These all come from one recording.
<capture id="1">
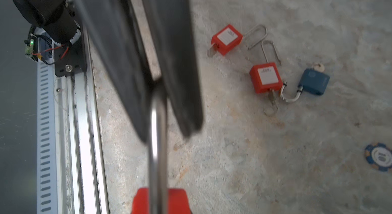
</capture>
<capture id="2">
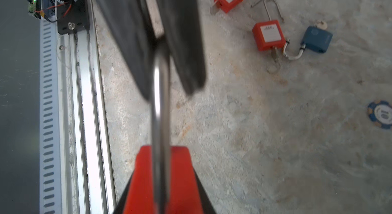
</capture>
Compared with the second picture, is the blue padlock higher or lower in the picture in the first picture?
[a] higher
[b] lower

b

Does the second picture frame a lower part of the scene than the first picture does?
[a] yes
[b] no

a

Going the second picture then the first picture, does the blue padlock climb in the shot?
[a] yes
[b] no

b

